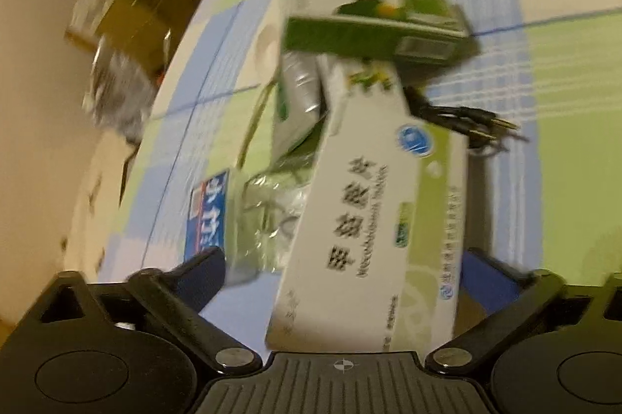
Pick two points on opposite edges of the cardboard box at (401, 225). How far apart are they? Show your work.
True size ~ 6.1 cm
Edge pixels: (303, 211), (462, 234)
Size in the image = sqrt((462 - 303)**2 + (234 - 211)**2) = 161 px
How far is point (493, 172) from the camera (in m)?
0.19
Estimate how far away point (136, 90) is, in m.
1.06
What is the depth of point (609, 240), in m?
0.14
